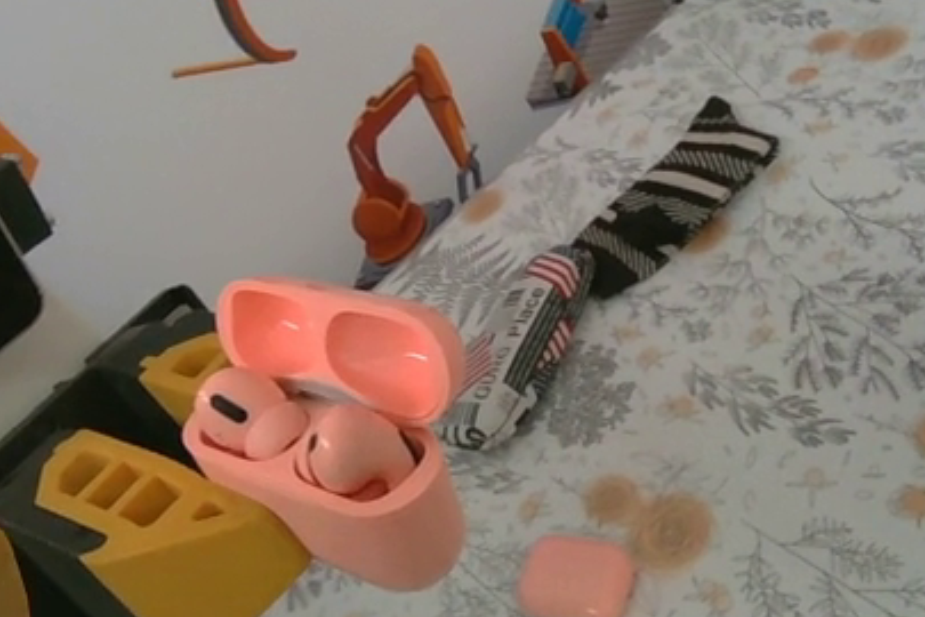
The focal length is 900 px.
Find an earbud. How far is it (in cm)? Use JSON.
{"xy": [245, 414], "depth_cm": 16.9}
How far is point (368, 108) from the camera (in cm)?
80.1
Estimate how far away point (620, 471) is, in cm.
51.0
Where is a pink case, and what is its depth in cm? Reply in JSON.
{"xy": [574, 586], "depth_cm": 45.0}
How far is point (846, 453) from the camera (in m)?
0.448
